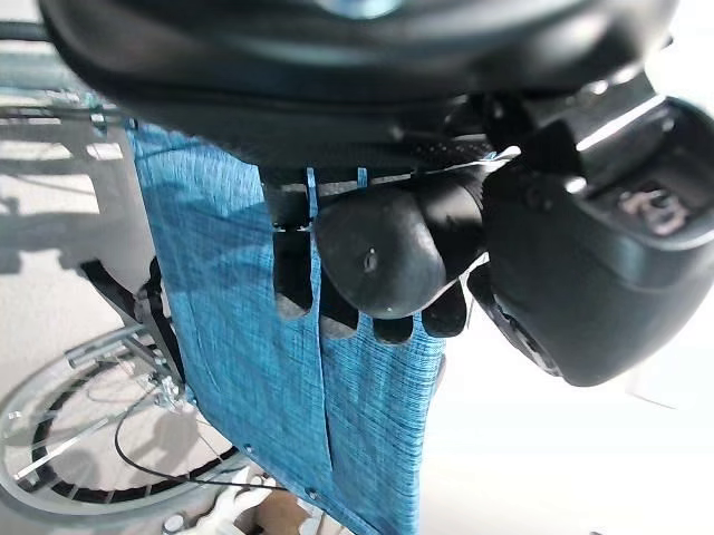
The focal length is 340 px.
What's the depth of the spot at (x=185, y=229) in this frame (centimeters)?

~38.6 cm

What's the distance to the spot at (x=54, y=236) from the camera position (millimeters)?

~616 mm

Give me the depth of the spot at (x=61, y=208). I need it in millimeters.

~617 mm

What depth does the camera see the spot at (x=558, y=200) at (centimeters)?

~5.9 cm

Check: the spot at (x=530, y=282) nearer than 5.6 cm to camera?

No

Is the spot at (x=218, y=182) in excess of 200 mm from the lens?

Yes

